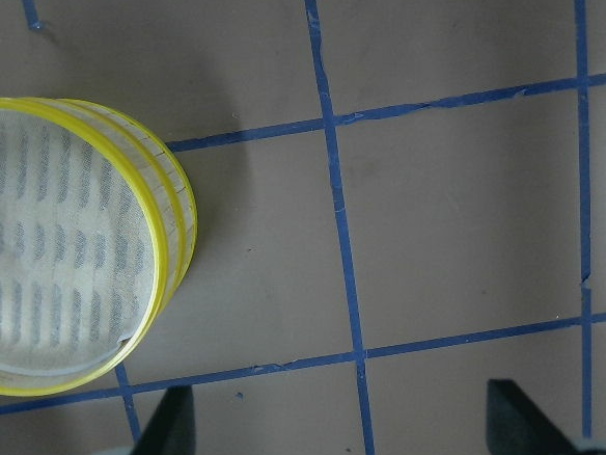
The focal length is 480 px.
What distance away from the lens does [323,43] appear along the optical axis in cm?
42.6

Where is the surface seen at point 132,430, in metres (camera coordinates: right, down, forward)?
(-0.181, 0.215, 0.514)

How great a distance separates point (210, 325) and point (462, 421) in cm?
28.8

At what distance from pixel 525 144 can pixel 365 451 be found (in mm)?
357

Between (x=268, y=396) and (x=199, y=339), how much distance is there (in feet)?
0.31

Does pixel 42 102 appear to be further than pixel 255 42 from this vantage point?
No

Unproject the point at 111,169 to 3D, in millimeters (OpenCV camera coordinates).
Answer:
(-144, -43, 361)

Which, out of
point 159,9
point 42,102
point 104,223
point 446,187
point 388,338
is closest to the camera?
point 42,102

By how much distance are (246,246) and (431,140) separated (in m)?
0.20

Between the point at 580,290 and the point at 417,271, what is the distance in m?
0.17

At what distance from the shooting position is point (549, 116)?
446mm

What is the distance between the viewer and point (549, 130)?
44.9 cm

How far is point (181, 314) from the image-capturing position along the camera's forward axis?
484 mm

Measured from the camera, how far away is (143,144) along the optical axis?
38.5 cm

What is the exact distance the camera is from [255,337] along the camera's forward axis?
0.49 meters

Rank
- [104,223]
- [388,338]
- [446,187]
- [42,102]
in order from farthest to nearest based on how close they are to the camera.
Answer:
[388,338]
[446,187]
[104,223]
[42,102]

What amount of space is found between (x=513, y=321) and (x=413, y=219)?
0.15 meters

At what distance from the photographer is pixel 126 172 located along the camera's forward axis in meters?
0.33

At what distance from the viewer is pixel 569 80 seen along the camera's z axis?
43.8 centimetres

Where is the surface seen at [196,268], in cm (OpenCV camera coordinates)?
(-10.4, 4.0, 47.3)

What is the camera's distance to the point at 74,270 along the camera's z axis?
1.246ft

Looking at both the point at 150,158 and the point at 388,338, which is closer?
the point at 150,158
